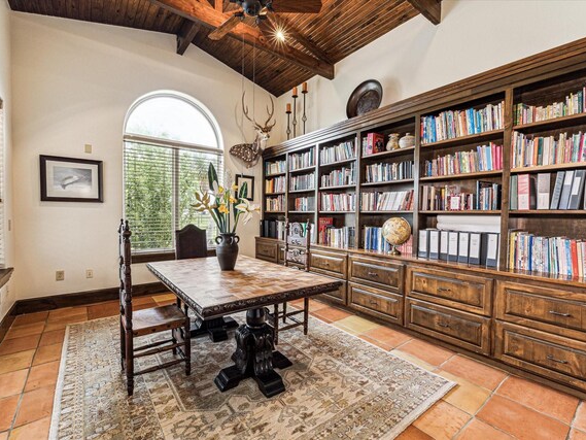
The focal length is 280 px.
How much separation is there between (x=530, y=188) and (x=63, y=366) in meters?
3.77

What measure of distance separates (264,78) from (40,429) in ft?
16.0

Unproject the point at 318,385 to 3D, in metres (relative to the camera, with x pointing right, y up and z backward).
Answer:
(0.17, -1.11, -1.89)

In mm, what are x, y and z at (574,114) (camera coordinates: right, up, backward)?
(1920, 721, -2025)

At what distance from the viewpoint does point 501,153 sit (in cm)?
237

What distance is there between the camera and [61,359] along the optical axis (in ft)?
6.95

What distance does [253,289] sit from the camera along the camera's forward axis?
68.1 inches

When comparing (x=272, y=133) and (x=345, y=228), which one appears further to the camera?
(x=272, y=133)

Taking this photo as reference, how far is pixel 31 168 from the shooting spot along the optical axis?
3.03 meters

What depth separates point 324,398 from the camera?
1.77m

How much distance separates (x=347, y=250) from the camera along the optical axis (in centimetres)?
328

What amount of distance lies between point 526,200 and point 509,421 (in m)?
1.50

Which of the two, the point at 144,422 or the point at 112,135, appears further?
the point at 112,135

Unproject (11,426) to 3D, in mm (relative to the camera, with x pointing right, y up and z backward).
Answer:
(-1537, -1124, -1450)

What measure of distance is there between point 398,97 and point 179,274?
9.84 feet

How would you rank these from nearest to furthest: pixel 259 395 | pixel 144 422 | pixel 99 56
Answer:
pixel 144 422 < pixel 259 395 < pixel 99 56

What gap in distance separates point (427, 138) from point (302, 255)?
1895 mm

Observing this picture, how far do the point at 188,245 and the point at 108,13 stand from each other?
305cm

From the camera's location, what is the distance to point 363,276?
10.2ft

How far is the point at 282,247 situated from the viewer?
428cm

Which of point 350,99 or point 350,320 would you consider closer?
point 350,320

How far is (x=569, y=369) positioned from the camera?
6.23ft

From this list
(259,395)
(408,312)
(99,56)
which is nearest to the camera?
(259,395)
